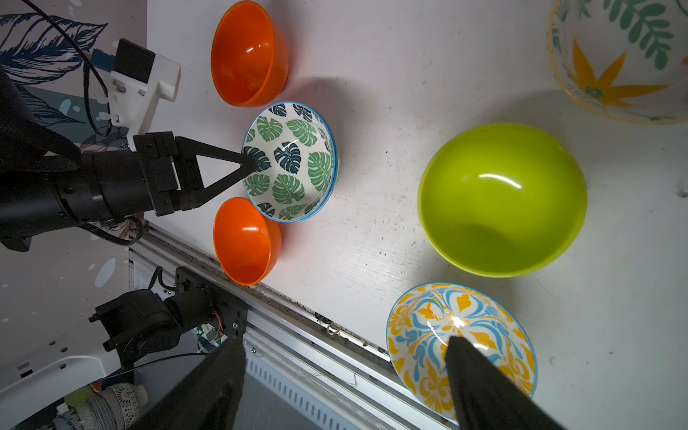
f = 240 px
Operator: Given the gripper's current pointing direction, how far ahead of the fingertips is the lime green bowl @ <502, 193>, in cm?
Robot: Around 14.3 centimeters to go.
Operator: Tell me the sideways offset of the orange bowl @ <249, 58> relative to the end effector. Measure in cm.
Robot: Close to 13.2 centimeters to the left.
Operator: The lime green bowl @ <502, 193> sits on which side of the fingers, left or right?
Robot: Should be right.
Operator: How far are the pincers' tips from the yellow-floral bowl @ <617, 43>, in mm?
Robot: The yellow-floral bowl @ <617, 43> is 289 millimeters away.
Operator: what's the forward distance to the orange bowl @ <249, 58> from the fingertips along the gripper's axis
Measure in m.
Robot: About 0.318 meters, forward only.
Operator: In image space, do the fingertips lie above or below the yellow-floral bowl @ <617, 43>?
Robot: The fingertips appear below the yellow-floral bowl @ <617, 43> in the camera image.
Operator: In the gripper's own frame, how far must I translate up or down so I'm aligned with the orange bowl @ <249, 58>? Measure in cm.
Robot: For the arm to point straight at the orange bowl @ <249, 58>, its up/down shift in the end effector's frame is 11.6 centimeters up.
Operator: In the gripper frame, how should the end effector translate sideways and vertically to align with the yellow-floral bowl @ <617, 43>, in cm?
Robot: It's 21.1 centimeters to the right and 11.4 centimeters up.
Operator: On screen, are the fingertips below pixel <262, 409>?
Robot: No.
